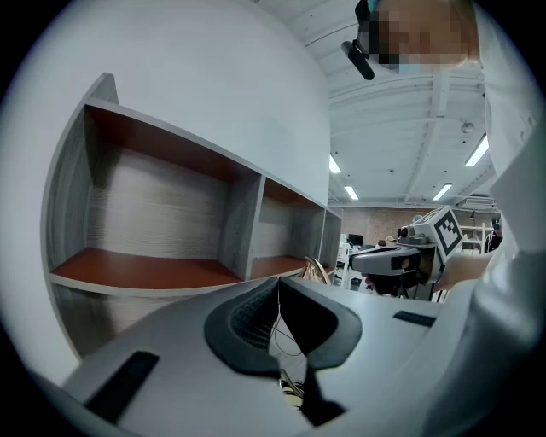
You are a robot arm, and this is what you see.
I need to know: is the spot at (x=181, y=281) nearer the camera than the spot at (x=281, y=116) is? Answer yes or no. Yes
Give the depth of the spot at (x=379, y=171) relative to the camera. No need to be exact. About 2632 millimetres
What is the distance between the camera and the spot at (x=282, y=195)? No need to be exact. About 381 millimetres
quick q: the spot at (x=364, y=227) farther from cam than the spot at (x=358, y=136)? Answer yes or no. Yes
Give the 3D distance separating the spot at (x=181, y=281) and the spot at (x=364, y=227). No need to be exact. About 4909 millimetres
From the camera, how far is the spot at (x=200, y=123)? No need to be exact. About 262 millimetres
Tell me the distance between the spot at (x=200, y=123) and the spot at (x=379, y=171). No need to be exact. About 3792 millimetres
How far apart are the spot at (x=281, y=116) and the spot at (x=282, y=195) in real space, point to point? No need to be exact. About 389 millimetres
